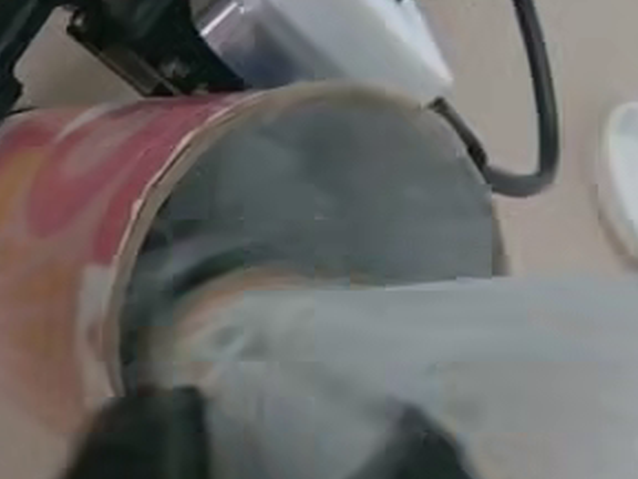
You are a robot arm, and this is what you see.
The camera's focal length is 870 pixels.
measured distance the spot at 67,229 to the spot at 426,451 (cm):
7
est. distance the spot at 167,140 to the spot at 38,247 (cm):
3
camera-to-spot at 191,420 distance (cm):
8
